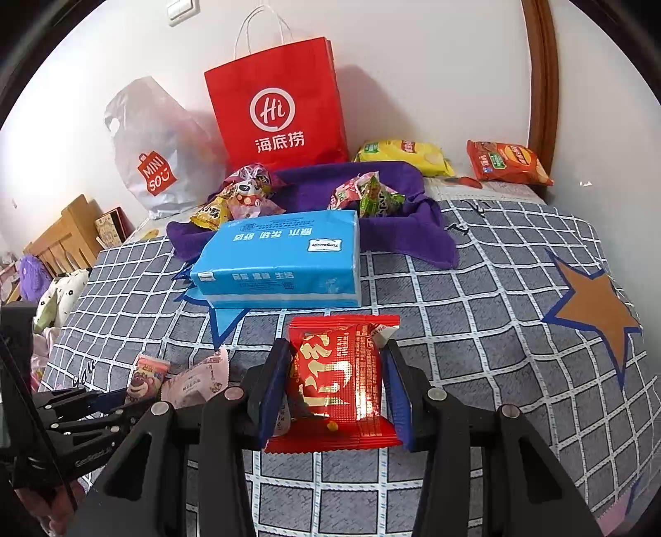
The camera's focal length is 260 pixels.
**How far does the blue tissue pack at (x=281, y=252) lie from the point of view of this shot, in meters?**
The depth is 0.207 m.

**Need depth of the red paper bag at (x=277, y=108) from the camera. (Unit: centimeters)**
Roughly 35.5 cm.

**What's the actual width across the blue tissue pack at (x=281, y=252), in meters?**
Close to 0.092 m.

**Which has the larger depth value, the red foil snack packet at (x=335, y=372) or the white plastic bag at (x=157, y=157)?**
I think the white plastic bag.

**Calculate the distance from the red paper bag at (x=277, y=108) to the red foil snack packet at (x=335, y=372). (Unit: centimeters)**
approx 43.3 cm

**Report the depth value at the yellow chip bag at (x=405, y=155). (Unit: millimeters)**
It's about 413 mm away.

